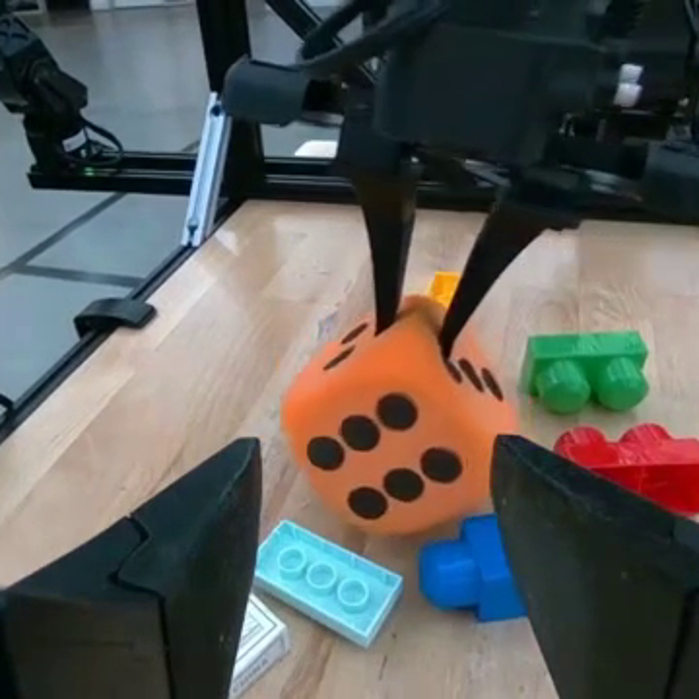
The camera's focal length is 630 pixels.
Select the object closer to the gripper's fingertips: the blue block at (321, 579) or the green block at (579, 366). -> The blue block
Say left or right: where is the red two-stud block at (657, 465) relative to the gripper in the picture? -> Right
is the red two-stud block at (657, 465) down or up from the blue block at (321, 579) in the frame -> Up
